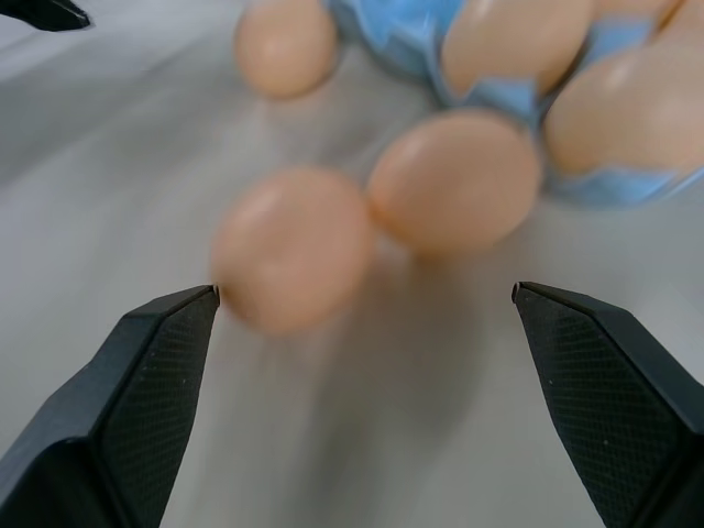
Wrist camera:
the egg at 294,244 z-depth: 9.9 cm.
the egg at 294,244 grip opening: 4.4 cm.
